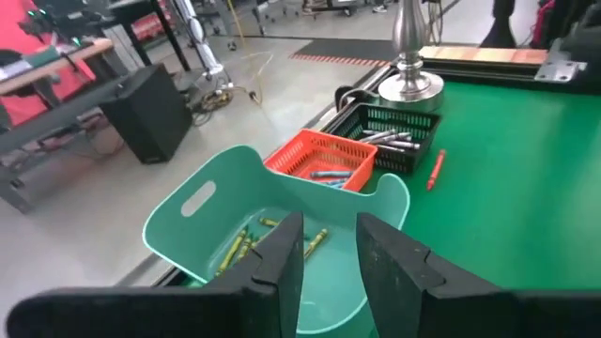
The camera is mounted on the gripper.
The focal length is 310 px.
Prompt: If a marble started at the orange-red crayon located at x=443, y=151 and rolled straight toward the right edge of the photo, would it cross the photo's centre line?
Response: no

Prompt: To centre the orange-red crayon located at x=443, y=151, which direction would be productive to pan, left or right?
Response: right

